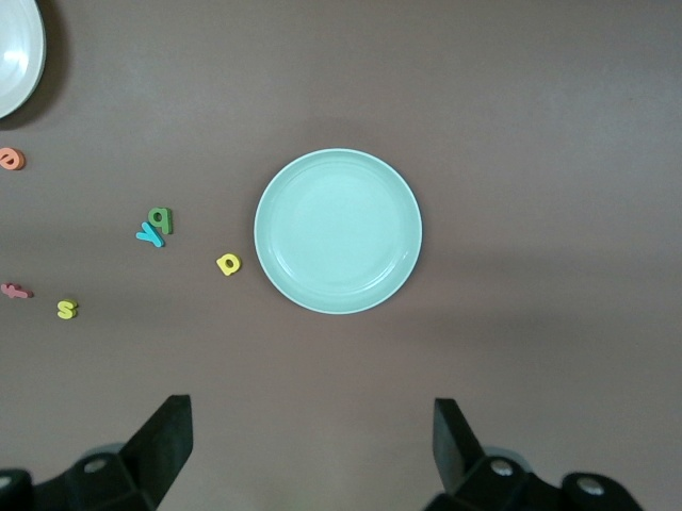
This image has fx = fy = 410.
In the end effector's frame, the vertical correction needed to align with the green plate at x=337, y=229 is 53 millimeters up.
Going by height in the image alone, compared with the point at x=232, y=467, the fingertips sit higher.
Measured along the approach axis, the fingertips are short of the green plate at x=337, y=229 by 352 millimeters.
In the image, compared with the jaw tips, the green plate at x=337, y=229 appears higher.
